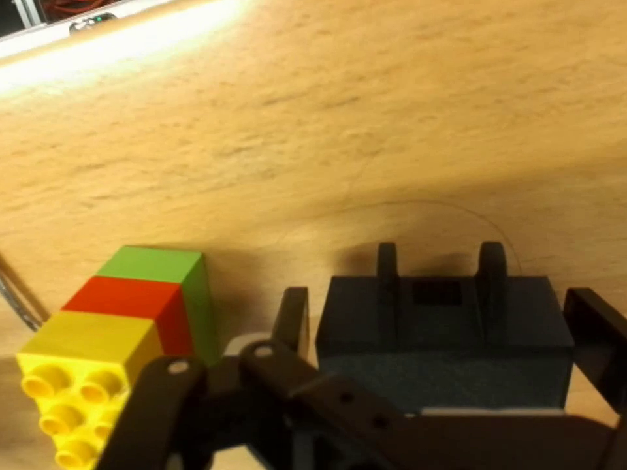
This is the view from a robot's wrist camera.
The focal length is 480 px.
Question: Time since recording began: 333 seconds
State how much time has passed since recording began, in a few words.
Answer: 333 seconds

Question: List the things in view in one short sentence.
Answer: There are green, red and yellow toy blocks, a black box-like object with two upright prongs, and dark gripper parts on a wooden surface.

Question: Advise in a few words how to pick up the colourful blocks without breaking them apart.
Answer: Grip gently across the sides.

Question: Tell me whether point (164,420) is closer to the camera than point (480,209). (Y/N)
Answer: Y

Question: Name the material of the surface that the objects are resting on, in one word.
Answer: Wood

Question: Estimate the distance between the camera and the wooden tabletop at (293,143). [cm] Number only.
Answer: 15.4

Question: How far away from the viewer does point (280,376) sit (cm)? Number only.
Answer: 10.6

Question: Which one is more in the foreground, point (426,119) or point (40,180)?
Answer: point (426,119)

